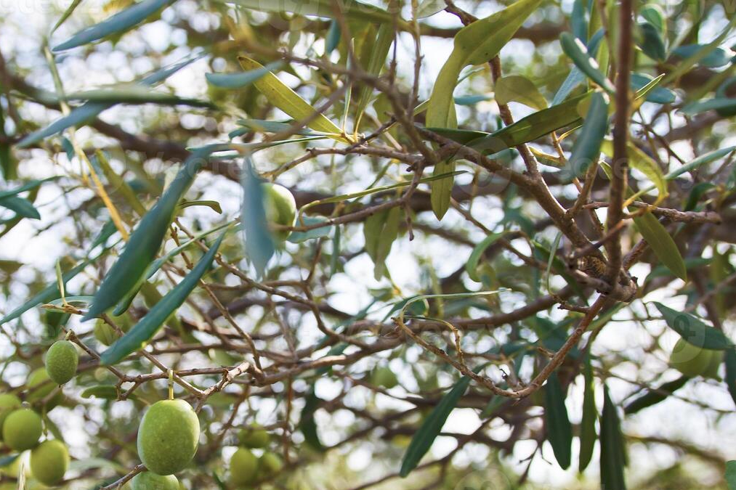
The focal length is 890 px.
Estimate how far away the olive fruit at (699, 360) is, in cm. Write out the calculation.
Edges: (670, 353), (719, 367)
Physical span ≈ 2.1 cm
Span in the image = √((719 − 670)² + (367 − 353)²) = 51 px
Distance = focal length × physical span ÷ span in the image = 890 × 2.1 ÷ 51 = 36.6 cm
